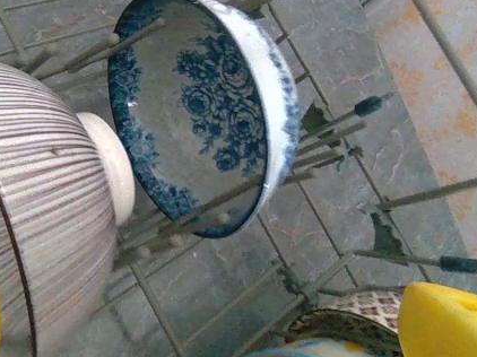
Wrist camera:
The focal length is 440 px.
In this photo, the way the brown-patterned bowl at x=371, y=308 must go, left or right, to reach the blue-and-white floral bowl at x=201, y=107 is left.
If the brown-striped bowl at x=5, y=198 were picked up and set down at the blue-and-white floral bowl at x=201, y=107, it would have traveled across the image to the right.
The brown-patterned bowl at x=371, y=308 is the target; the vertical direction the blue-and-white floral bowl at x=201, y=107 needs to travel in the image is down.
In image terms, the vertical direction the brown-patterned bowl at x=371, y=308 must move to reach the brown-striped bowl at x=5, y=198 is up.
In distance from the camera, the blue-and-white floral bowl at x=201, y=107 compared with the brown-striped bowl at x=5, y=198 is farther.
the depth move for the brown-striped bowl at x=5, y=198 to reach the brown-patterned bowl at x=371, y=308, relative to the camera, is farther
